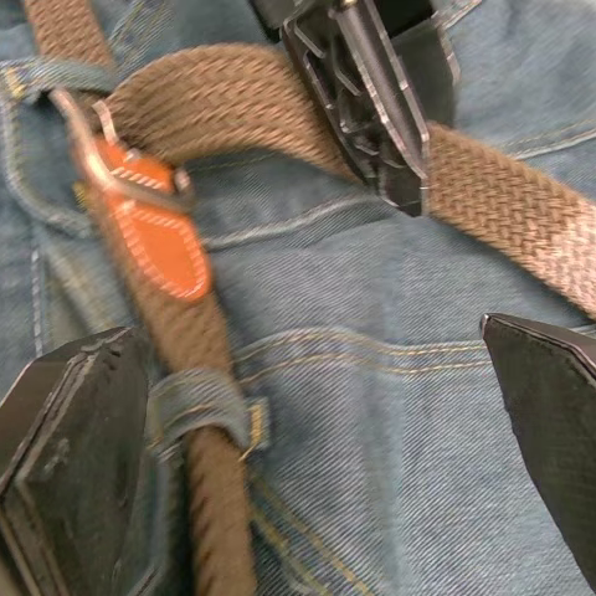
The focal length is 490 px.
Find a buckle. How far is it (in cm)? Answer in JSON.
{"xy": [337, 40], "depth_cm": 11.5}
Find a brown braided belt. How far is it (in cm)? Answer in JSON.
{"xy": [229, 98], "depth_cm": 12.6}
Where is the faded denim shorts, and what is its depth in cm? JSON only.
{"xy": [391, 487], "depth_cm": 12.0}
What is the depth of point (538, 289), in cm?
15.3
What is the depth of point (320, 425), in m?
0.117
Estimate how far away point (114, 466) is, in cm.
7.7
